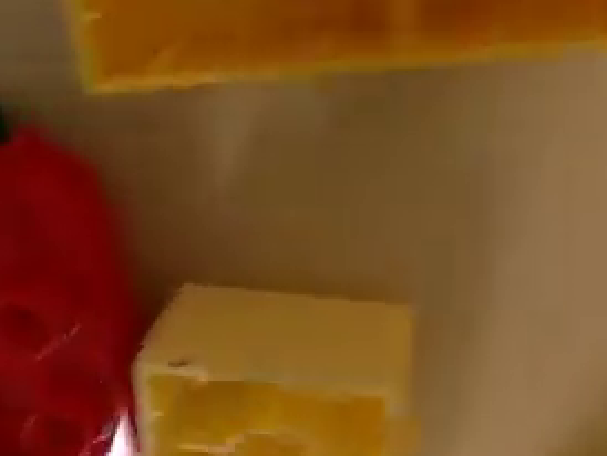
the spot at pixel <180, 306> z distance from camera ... 5in
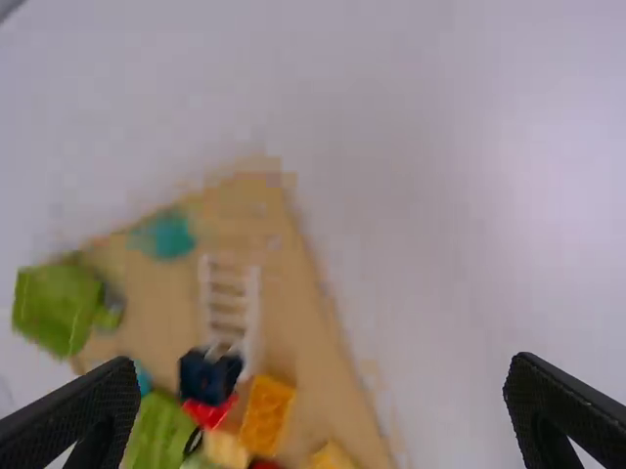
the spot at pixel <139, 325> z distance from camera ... 13in
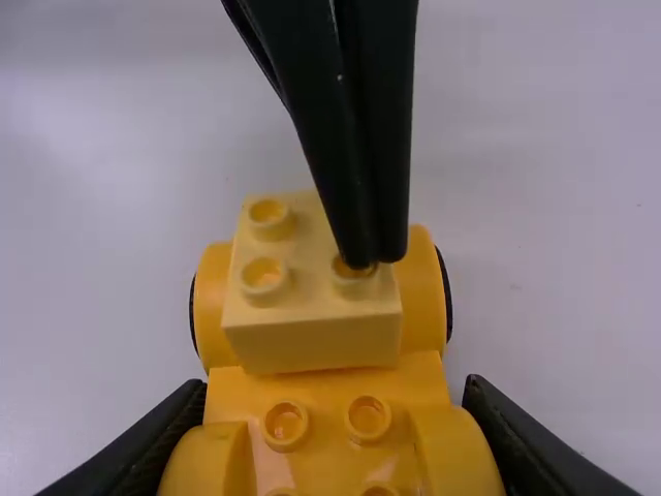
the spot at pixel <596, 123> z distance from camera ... 6in
